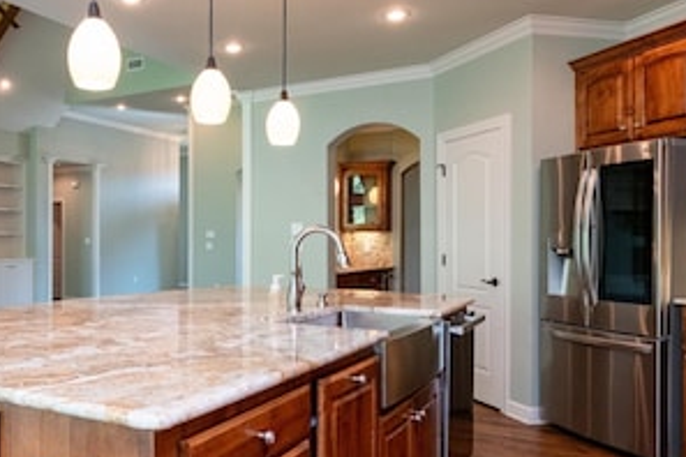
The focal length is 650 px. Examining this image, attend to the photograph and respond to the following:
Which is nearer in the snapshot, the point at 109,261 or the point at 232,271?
the point at 232,271

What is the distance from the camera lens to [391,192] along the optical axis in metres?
8.25

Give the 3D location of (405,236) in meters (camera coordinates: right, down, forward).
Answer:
(0.70, 0.10, 8.52)

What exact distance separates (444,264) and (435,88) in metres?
1.45

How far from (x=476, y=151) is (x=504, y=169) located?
343 mm

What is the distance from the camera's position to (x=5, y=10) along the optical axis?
6.52 m

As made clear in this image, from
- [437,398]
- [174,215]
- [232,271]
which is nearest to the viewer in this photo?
[437,398]

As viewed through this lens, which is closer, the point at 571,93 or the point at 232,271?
the point at 571,93

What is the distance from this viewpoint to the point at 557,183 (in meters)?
4.35

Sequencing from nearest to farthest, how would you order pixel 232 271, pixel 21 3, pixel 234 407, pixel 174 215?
1. pixel 234 407
2. pixel 21 3
3. pixel 232 271
4. pixel 174 215

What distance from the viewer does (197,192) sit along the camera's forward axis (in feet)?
24.1

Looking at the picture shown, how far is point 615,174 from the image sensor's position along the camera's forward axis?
4034 mm

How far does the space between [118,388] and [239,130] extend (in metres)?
6.28

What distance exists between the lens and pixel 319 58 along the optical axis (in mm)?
5278

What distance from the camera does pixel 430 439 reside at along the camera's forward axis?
111 inches

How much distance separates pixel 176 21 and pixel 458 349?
276 cm

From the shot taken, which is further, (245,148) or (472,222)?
(245,148)

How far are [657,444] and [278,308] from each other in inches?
88.6

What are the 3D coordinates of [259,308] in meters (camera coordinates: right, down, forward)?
(-0.37, 0.34, 2.77)

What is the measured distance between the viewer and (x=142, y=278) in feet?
36.1

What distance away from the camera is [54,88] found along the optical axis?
8619mm

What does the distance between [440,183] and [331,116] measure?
1.22 m

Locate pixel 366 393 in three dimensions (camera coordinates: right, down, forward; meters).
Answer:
(0.05, 0.51, 2.06)
